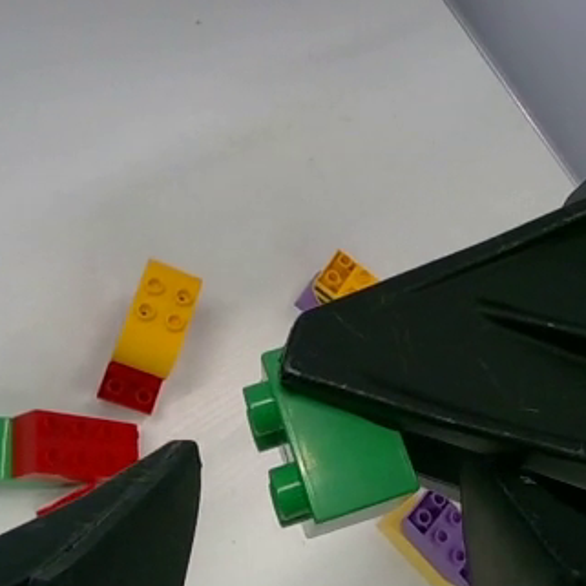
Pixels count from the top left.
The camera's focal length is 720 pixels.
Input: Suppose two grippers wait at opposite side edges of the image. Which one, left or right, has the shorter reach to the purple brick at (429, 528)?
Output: Right
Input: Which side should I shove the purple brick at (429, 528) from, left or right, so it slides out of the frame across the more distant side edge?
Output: Right
